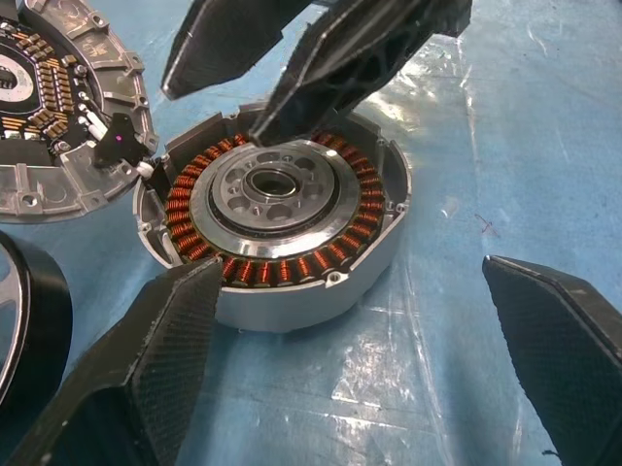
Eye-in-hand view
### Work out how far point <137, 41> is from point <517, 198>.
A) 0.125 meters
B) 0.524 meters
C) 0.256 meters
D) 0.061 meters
C) 0.256 meters

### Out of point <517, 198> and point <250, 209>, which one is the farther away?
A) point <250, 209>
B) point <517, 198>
B) point <517, 198>

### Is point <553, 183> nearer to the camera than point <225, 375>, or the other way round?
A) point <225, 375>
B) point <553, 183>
A) point <225, 375>

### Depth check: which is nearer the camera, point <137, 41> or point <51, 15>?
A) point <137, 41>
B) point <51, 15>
B) point <51, 15>

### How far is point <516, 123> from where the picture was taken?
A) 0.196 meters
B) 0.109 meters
A) 0.196 meters

